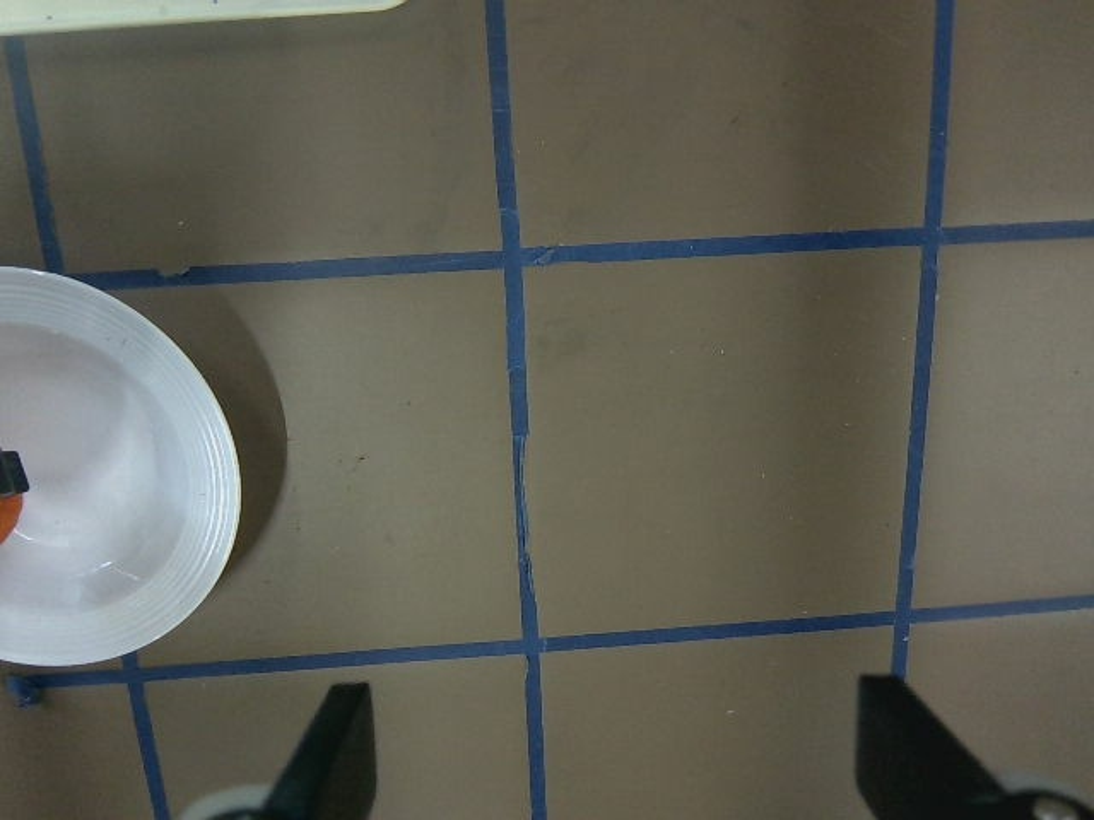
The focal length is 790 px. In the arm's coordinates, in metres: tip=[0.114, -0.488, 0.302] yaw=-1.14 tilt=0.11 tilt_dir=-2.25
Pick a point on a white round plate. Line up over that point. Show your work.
White round plate: at (120, 545)
Spot straight below the gripper: (546, 411)
Gap right in the picture: about -0.247 m
Gap up in the picture: about -0.071 m
Picture right, in the arm's axes = (cos(yaw), sin(yaw)) = (cos(-1.14), sin(-1.14)) = (0.418, -0.909)
Picture up, in the arm's axes = (-sin(yaw), cos(yaw)) = (0.909, 0.418)
Move = gap right * picture right + gap up * picture up = -0.247 * (0.418, -0.909) + (-0.071) * (0.909, 0.418) = (-0.168, 0.195) m
Target = tip + move = (0.114, -0.488) + (-0.168, 0.195) = (-0.054, -0.293) m
Distance to move = sqrt((-0.168)^2 + 0.195^2) = 0.257 m
Lined up already (within 0.02 m)? 0.257 >= 0.02, so no
